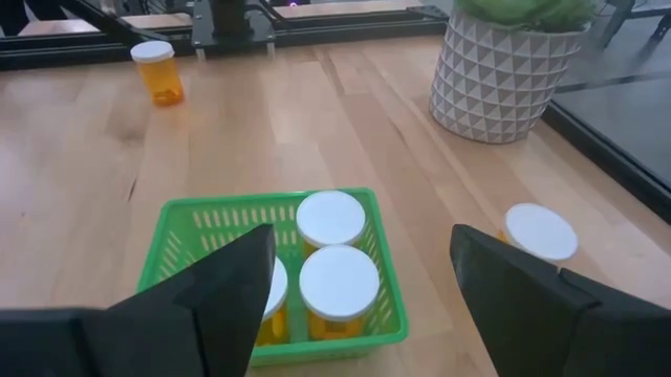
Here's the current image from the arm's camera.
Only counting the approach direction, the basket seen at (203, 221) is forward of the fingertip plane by thirteen centimetres.
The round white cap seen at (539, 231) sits seventeen centimetres from the gripper's fingertips.
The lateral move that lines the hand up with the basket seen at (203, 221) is eleven centimetres to the left.
